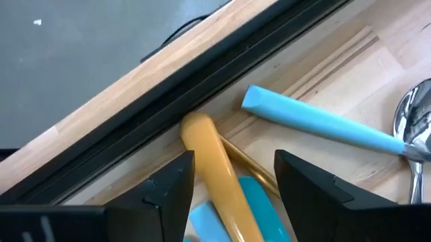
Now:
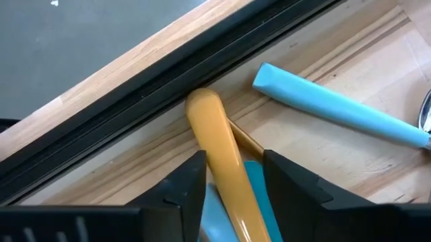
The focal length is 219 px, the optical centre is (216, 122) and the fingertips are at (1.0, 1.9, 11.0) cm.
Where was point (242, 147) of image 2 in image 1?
[236, 163]
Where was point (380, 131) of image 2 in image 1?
[362, 141]
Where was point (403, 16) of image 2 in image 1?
[372, 35]
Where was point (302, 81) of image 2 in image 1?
[287, 99]
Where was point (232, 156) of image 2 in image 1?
[225, 168]
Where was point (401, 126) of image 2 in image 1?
[379, 136]
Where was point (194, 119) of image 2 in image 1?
[188, 139]
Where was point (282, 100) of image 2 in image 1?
[270, 118]
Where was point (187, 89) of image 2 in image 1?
[180, 114]
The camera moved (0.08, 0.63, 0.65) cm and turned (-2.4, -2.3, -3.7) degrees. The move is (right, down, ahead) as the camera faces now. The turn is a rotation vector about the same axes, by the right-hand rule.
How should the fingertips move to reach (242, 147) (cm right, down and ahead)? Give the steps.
Match in image 1: (236, 163)
Lens distortion: small
Without the rotation = (236, 163) rotated by (2.4, 2.3, 3.7) degrees = (242, 155)
Parallax in y = 155 − 147 = 8 px, too small to triangulate
Depth by eye ≈ 12.1 cm
Right of the camera = (x − centre x) × depth / focal length = (242 − 216) × 12.1 / 219 = 1.4 cm
Down from the camera = (y − centre y) × depth / focal length = (147 − 122) × 12.1 / 219 = 1.4 cm
From the fingertips = (right, down, depth) − fingertips = (1.4, 1.4, 12.1) − (1.0, 1.9, 11.0) = (0.4, -0.5, 1.1) cm
Would closing now pinch that exact spot? maybe
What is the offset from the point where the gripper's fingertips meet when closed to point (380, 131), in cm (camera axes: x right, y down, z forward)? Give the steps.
Match in image 1: (362, 141)
Lens distortion: small, but the shift is too small to rely on once the turn is undone
Depth by eye ≈ 10.5 cm
Right of the camera = (x − centre x) × depth / focal length = (380 − 216) × 10.5 / 219 = 7.9 cm
Down from the camera = (y − centre y) × depth / focal length = (131 − 122) × 10.5 / 219 = 0.4 cm
From the fingertips = (right, down, depth) − fingertips = (7.9, 0.4, 10.5) − (1.0, 1.9, 11.0) = (6.9, -1.5, -0.5) cm
Would closing now pinch that exact spot? no
